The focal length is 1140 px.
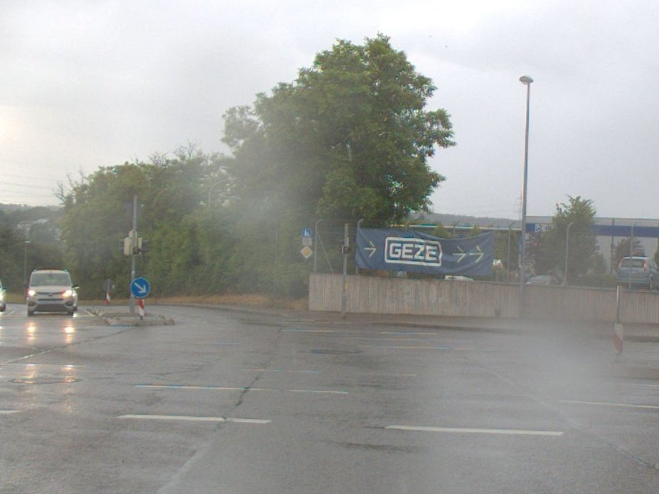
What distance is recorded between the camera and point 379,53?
159ft

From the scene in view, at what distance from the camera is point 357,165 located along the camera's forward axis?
49.1 meters

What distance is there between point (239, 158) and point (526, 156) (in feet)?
84.7

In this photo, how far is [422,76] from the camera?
165ft

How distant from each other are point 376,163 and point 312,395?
33918mm

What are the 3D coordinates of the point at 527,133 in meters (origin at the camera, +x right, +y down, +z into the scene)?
(6.79, -3.72, 38.90)

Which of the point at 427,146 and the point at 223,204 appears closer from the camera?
the point at 427,146

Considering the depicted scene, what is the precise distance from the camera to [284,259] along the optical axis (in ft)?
175

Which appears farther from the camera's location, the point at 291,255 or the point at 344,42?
the point at 291,255

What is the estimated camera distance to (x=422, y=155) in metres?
51.4

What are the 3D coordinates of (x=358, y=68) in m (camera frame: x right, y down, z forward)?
(1.24, -7.27, 48.95)

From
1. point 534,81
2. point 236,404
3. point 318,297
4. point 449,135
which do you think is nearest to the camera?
point 236,404

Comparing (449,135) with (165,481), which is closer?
(165,481)

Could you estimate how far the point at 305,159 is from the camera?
5331 centimetres

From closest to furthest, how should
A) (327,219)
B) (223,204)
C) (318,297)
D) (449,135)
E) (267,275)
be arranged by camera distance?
(318,297)
(449,135)
(327,219)
(267,275)
(223,204)

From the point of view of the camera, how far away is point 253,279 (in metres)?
62.6

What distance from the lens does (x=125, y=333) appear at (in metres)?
30.8

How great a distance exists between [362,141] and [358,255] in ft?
17.9

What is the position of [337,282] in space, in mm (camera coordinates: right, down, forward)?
(316, 1327, 46076)

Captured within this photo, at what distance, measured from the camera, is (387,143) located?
47912mm

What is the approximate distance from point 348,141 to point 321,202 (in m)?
6.54

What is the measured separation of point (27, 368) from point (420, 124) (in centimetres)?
3260

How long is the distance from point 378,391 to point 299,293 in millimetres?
38115
